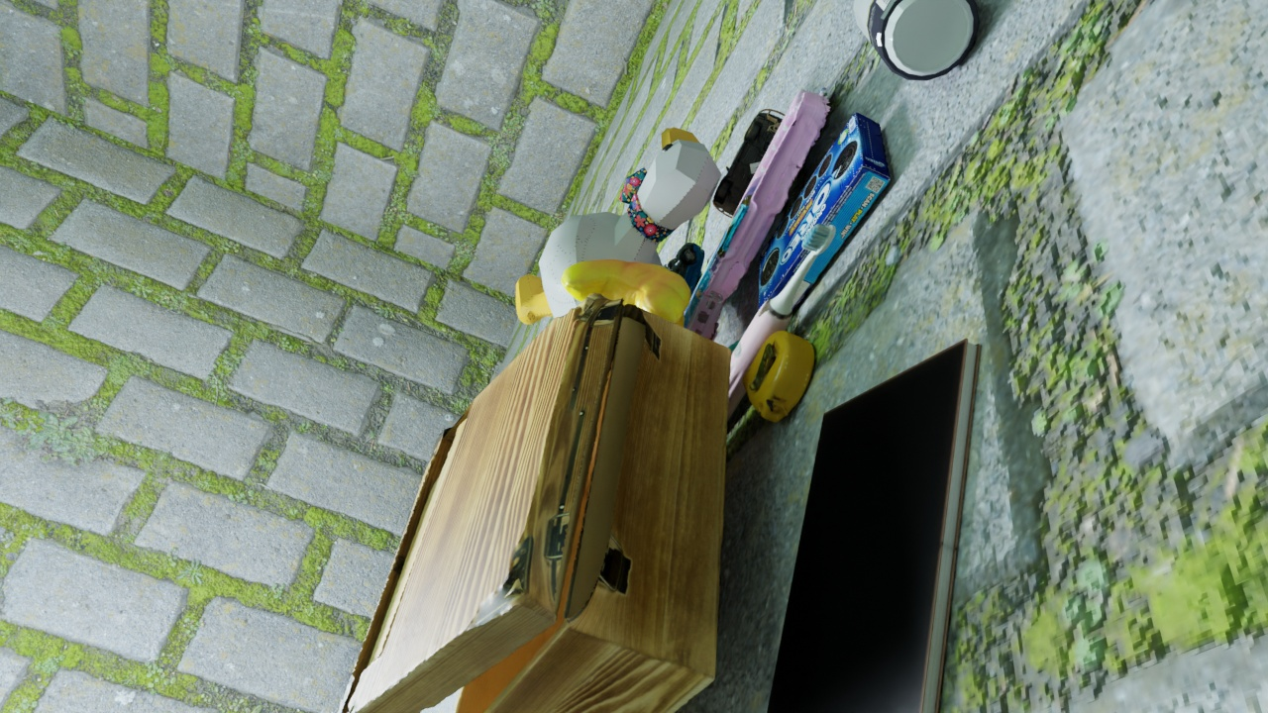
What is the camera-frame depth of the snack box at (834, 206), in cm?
70.0
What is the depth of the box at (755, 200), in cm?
81.9
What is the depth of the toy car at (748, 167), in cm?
90.9
